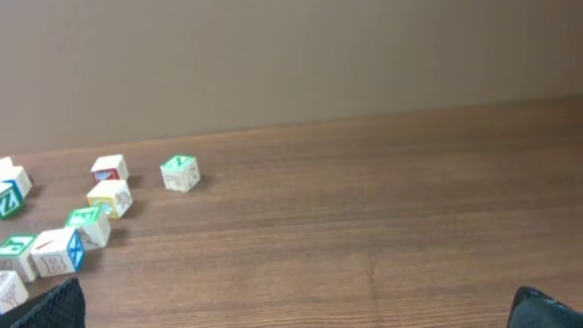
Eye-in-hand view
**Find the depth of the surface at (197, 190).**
Approximately 49.9 centimeters.

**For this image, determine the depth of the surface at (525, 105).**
Approximately 61.7 centimeters.

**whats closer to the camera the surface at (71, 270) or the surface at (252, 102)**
The surface at (71, 270).

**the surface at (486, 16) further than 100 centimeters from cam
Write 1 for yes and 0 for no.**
0

